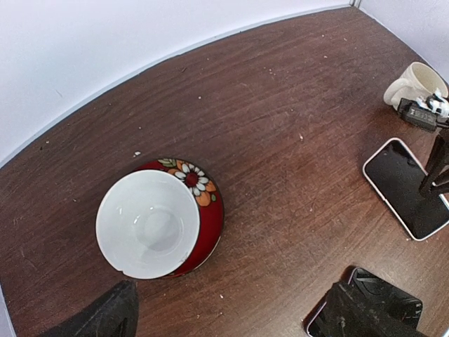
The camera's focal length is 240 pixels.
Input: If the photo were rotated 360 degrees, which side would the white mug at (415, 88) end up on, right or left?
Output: right
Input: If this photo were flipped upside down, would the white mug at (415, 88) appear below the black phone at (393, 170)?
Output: yes
